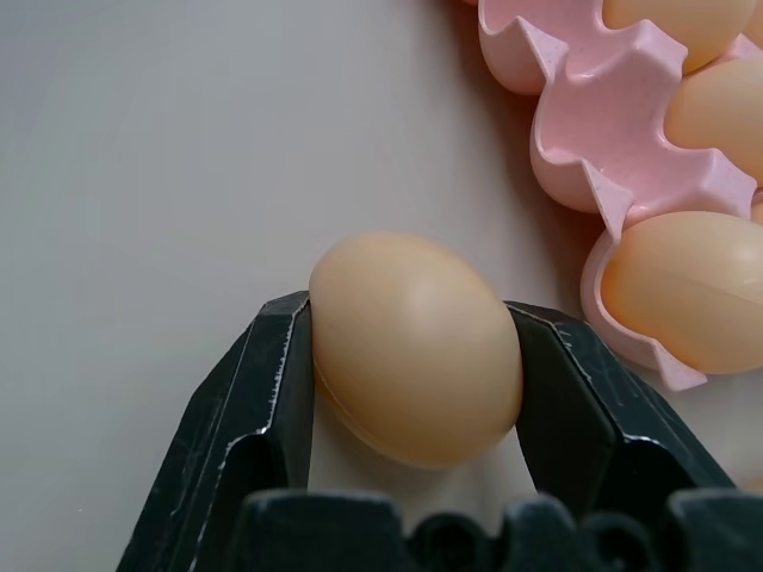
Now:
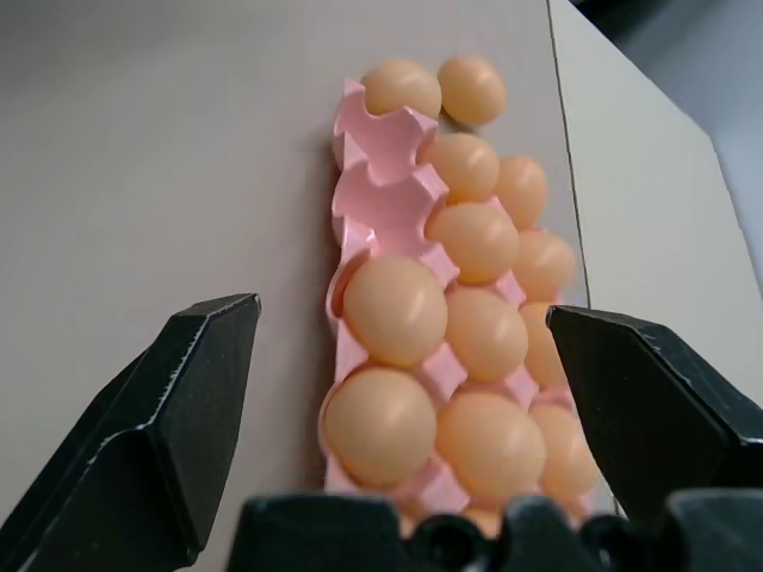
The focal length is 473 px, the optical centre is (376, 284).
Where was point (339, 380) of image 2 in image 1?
[548, 84]
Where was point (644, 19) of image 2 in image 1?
out of view
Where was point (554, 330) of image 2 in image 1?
on the gripper
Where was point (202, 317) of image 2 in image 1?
on the gripper
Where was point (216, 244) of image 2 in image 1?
[326, 24]
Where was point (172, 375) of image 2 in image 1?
on the gripper
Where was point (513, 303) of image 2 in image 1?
out of view
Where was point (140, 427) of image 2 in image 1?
on the gripper
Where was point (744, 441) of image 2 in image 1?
on the gripper
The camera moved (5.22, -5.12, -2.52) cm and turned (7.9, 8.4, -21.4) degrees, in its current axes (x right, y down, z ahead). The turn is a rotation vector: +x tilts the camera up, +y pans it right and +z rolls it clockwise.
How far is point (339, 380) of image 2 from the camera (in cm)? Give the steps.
In image 1: (548, 84)
Lens distortion: small
Corrected for the turn = (548, 84) rotated by (-7.9, -8.4, 21.4) degrees = (513, 220)
Parallax in x = 513 - 339 = 174 px
Pixels from centre = 513 - 376 = 137 px
Depth = (focal length * move right - pixels from centre * move ahead) / parallax = (473 * 5.22 - 137 * (-2.52)) / 174 = (2469.06 - (-345.24)) / 174 = 2814.3 / 174 = 16.2 cm
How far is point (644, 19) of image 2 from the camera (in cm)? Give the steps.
In image 1: out of view, so can't triangulate
Estimated depth: about 85.9 cm
